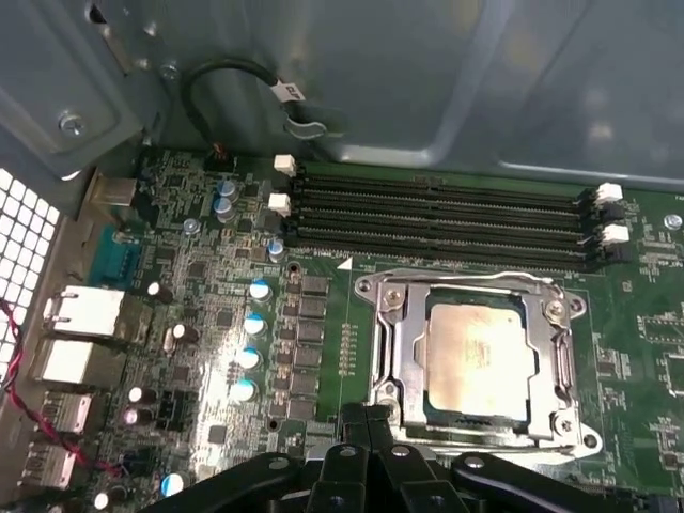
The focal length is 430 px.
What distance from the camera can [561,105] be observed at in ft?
0.538

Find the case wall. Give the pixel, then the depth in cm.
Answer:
(428, 75), 15.9 cm

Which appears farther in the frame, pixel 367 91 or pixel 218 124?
pixel 218 124

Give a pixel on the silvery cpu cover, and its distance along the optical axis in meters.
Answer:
(540, 354), 0.173 meters

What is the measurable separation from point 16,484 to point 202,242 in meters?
0.110

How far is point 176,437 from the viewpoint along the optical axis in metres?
0.165

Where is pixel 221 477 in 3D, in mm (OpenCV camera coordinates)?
(-27, 50, 97)

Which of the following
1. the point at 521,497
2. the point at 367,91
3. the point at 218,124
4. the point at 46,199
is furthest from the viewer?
the point at 218,124

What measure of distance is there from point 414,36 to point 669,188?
15.5cm

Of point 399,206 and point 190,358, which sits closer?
point 190,358

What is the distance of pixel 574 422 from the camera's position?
163 millimetres

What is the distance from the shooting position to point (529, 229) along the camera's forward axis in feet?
0.651

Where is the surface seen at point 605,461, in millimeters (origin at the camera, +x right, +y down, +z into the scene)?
(105, 79, 166)

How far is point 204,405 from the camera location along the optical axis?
170 millimetres

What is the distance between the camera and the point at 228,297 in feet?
0.607

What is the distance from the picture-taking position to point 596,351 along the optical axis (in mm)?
181

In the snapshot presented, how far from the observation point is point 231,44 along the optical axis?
0.152 meters

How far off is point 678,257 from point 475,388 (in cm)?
12.1

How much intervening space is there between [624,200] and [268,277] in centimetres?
17.6
